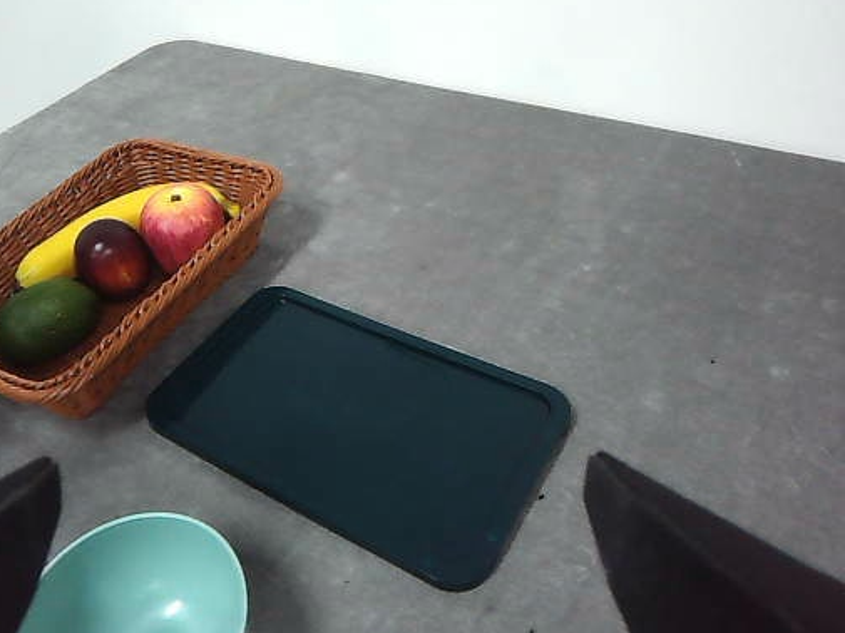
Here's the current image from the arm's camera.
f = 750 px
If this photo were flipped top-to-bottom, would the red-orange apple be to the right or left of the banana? Right.
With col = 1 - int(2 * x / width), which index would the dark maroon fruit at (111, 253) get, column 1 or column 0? Column 1.
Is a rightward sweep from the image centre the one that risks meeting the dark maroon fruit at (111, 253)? No.
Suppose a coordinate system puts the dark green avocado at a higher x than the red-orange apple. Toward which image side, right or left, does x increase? Left.
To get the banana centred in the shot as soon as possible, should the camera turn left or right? Left.
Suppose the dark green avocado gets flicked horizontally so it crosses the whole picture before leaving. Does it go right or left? Right.
